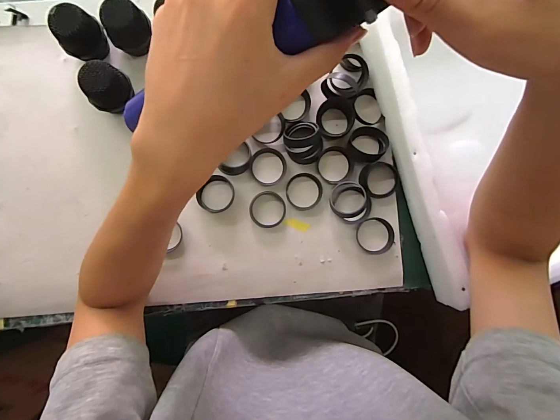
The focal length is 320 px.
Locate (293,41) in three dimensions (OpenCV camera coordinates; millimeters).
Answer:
(7, -90, 169)

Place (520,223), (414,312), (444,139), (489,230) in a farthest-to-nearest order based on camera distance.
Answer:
1. (414,312)
2. (444,139)
3. (489,230)
4. (520,223)

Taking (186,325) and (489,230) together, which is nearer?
(489,230)

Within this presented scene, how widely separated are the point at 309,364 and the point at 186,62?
1.235 ft

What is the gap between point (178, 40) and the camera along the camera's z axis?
15.4cm

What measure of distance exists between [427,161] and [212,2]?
0.285 meters

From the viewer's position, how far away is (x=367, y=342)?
508mm

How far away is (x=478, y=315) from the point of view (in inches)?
12.42

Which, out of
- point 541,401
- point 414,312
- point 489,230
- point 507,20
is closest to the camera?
point 507,20

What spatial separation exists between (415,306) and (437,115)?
381 millimetres

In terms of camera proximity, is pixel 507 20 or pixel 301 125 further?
pixel 301 125

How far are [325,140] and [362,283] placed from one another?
0.180 m

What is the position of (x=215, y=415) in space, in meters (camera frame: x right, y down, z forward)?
(-0.066, 0.207, 0.316)

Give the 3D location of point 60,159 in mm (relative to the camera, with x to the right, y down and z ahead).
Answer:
(-262, -60, 367)

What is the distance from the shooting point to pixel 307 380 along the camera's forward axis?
0.382 metres

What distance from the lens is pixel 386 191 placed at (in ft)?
1.266

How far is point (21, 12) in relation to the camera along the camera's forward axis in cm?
36.5

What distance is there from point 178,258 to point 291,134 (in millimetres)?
201

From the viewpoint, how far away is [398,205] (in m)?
0.392

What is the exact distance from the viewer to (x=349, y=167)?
1.286 feet

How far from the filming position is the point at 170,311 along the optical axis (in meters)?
0.374

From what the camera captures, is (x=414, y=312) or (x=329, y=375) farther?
(x=414, y=312)

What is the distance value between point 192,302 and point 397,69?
0.349 meters
